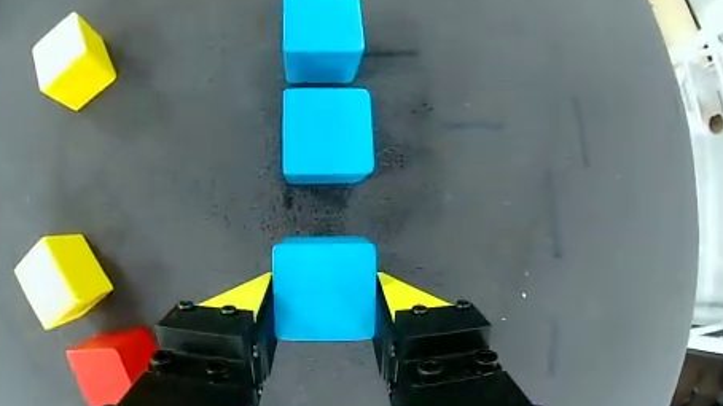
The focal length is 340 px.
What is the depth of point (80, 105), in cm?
13.0
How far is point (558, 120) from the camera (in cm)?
14.5
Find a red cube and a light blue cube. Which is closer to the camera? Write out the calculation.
Red cube: pixel (109, 362), depth ~ 8.5 cm
Light blue cube: pixel (328, 120), depth ~ 10.8 cm
Comparison: 8.5 < 10.8
Answer: red cube
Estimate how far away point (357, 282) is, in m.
0.09
